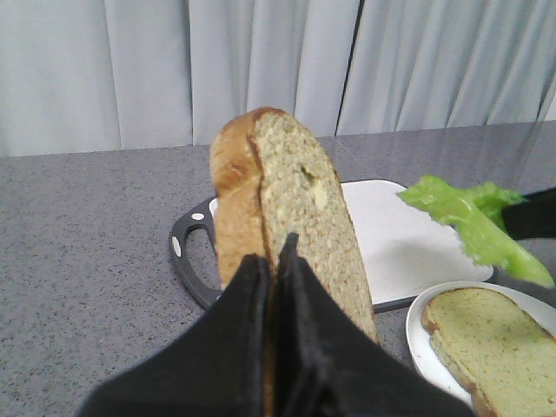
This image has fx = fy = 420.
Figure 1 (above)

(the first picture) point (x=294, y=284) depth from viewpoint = 102 mm.
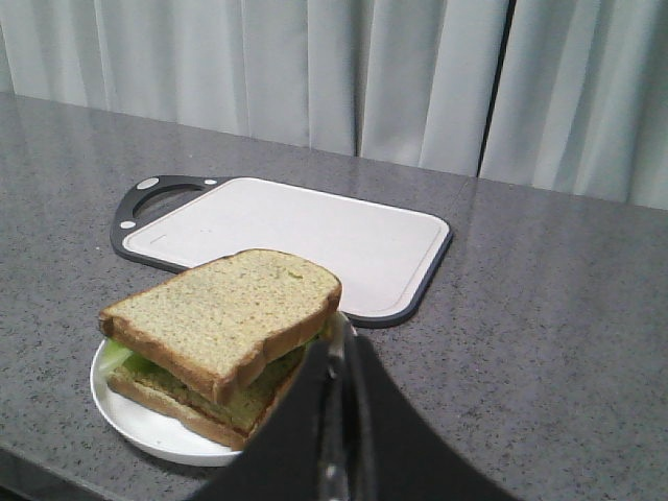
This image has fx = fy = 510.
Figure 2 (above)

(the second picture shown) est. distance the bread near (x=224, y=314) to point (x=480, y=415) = 184 mm.
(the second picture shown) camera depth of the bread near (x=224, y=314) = 332 mm.
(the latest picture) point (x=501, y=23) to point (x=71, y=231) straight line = 586 mm.
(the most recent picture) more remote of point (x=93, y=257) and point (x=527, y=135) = Point (x=527, y=135).
